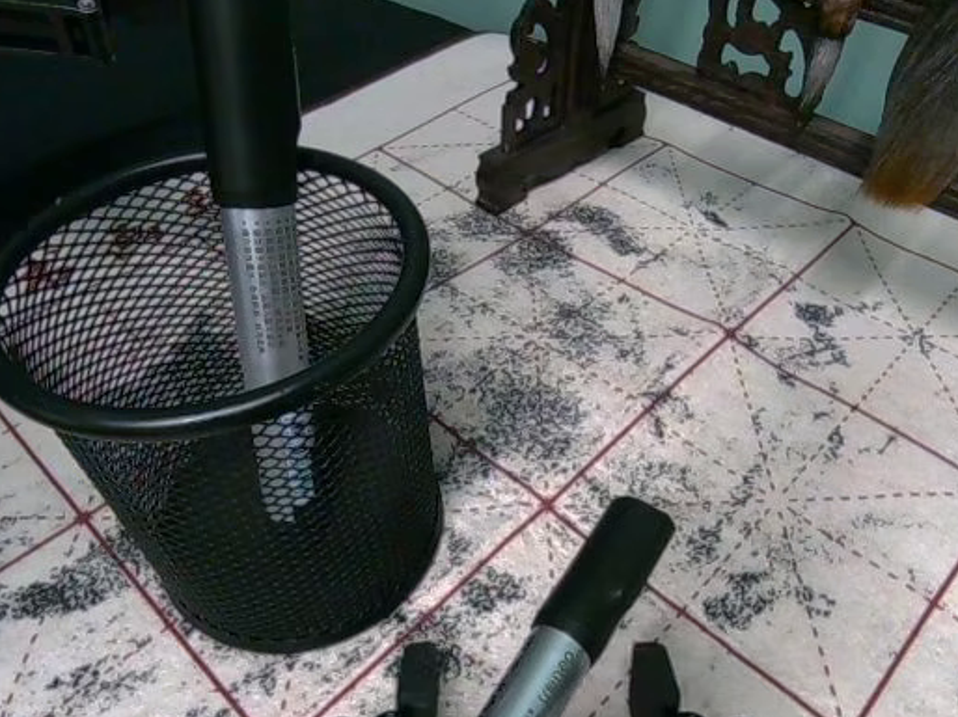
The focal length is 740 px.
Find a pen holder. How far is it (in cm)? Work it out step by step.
Position in the image: (101, 317)
Edges: (190, 157), (214, 635)
Apparent size = √((214 − 190)² + (635 − 157)²) = 479 px
Physical size ≈ 12.0 cm
Distance = focal length × physical size / apparent size = 740 × 12.0 / 479 = 18.5 cm
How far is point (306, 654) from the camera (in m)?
0.194
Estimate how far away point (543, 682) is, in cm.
17.6
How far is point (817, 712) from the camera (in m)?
0.185
